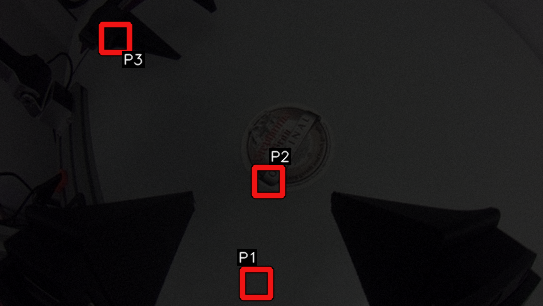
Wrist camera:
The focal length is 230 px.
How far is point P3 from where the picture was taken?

6.5 inches

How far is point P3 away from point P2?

8.6 inches

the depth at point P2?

9.2 inches

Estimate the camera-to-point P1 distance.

8.0 inches

